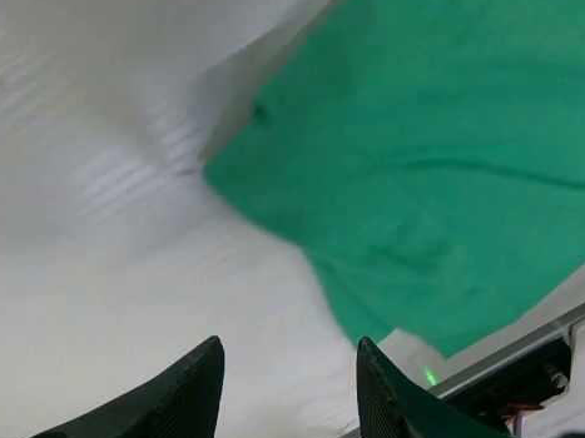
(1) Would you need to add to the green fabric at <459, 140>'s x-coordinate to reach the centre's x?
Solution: no
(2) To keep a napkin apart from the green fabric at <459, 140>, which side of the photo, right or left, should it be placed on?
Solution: left
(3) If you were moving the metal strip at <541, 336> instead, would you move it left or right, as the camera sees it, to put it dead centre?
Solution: left
